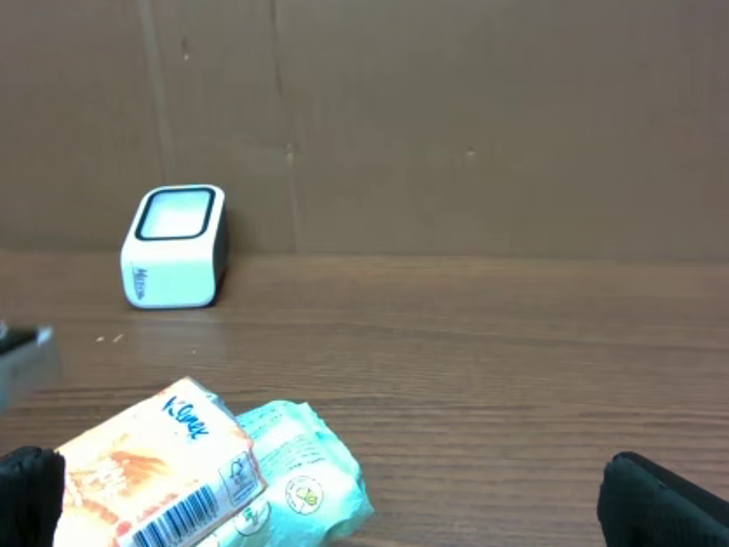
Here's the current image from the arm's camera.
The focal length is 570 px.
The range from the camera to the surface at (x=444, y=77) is 22 inches.
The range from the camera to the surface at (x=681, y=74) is 21 inches.
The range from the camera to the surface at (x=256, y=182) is 25 inches.
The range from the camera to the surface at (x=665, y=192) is 23 inches.
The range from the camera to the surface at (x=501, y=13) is 21 inches.
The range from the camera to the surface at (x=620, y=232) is 24 inches.
